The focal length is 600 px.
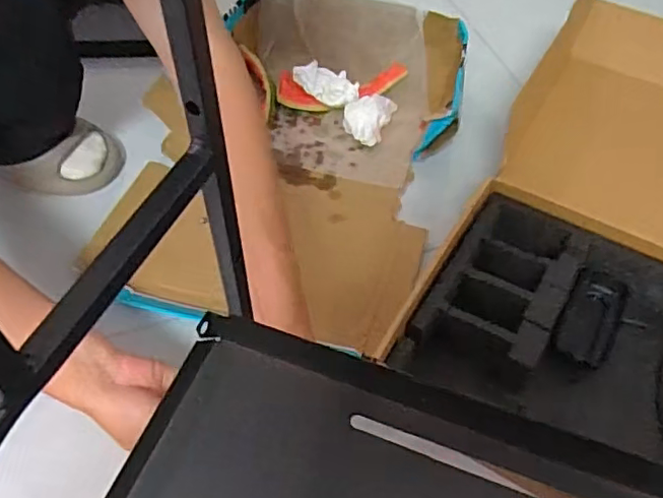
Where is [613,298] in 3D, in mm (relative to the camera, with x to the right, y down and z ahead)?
(284, 50, 584)

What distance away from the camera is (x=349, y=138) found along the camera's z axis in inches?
31.16

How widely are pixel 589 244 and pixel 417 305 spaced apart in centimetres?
19.9

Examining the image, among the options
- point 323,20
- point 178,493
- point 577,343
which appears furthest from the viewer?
point 323,20

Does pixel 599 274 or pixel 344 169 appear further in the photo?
pixel 344 169

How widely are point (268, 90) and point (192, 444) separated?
0.637 meters

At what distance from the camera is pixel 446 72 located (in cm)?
80.1

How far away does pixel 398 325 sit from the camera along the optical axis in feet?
1.717

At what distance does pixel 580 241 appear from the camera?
1.951 ft

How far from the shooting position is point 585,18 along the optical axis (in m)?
0.747

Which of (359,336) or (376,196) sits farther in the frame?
(376,196)

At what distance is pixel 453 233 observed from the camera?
0.595 m

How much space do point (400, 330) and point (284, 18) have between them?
53.9 centimetres

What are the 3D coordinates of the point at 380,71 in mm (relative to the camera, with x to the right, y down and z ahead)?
(70, -255, 855)

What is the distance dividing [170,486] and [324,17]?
2.414ft

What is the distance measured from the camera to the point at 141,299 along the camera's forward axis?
62.6 cm

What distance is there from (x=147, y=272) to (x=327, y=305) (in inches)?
7.56

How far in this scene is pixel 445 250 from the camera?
58.0 cm

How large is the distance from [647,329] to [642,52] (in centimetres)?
39.0

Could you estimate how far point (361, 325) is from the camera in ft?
2.014

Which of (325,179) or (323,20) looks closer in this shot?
(325,179)

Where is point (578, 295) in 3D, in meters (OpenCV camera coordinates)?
(0.250, 0.047, 0.589)

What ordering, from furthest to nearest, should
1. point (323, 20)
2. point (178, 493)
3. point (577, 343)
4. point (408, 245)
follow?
point (323, 20), point (408, 245), point (577, 343), point (178, 493)
